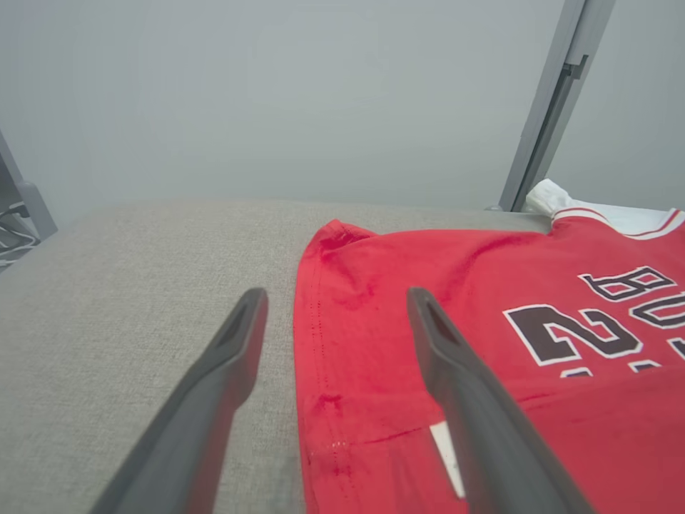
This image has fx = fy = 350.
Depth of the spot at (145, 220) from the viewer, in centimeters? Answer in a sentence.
The camera is 34.4 centimeters from the spot at (145, 220).
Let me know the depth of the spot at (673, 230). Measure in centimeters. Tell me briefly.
32.1 centimeters from the camera.
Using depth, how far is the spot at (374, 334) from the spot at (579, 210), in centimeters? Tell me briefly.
Close to 24.7 centimeters.
